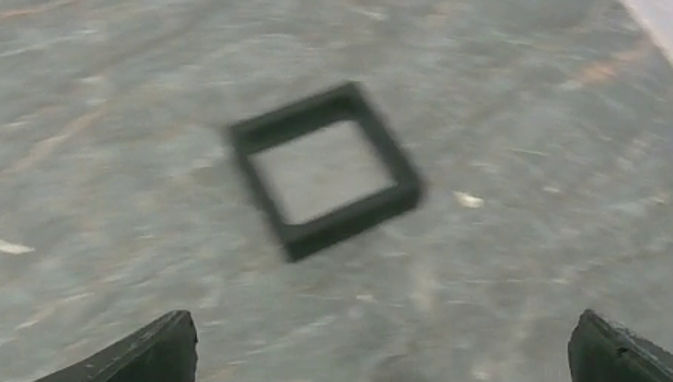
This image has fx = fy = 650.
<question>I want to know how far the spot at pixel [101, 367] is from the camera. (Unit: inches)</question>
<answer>4.2 in.</answer>
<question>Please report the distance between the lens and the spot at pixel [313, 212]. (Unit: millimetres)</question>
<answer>301 mm.</answer>
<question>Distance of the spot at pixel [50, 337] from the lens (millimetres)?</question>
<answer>269 mm.</answer>
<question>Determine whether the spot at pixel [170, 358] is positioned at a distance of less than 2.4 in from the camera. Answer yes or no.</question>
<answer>No.</answer>
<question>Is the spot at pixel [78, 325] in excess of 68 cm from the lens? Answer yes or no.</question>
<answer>No.</answer>
